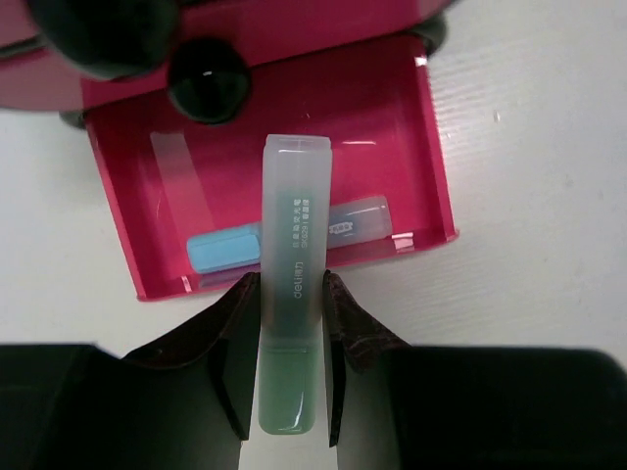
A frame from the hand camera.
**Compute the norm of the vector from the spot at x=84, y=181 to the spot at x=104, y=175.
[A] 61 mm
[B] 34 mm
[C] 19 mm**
[A]

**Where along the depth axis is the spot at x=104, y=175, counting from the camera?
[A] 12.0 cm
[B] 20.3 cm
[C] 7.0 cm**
[B]

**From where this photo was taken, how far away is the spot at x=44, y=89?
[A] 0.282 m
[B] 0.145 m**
[B]

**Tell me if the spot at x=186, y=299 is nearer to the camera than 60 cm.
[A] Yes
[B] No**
[A]

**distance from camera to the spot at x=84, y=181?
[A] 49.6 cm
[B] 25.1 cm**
[B]

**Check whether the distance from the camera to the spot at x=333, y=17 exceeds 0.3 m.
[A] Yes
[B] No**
[B]

